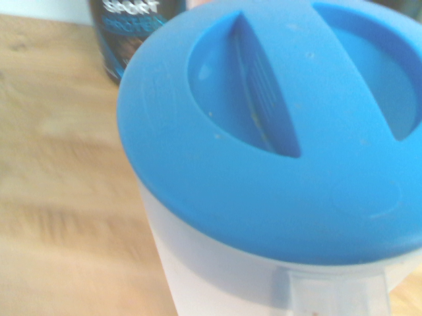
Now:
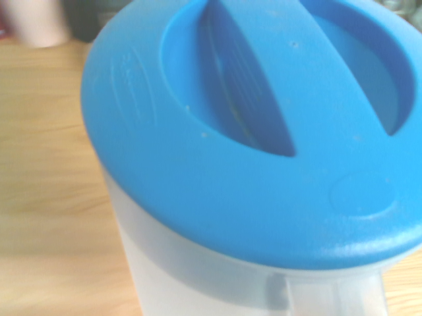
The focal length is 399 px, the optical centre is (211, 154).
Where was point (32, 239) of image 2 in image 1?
out of view
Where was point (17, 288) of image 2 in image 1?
out of view
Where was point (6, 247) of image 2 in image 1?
out of view
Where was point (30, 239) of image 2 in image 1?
out of view
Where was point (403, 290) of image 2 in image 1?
out of view
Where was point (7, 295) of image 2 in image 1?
out of view
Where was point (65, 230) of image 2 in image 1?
out of view
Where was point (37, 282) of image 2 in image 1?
out of view
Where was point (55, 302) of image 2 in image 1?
out of view
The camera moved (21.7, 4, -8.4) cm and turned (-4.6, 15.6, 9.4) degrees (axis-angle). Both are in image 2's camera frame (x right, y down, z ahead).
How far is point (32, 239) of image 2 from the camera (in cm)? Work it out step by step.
Match in image 1: out of view, so can't triangulate
Estimated depth ≈ 45.5 cm
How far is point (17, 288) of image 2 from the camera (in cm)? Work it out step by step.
Match in image 1: out of view, so can't triangulate
Estimated depth ≈ 42.3 cm
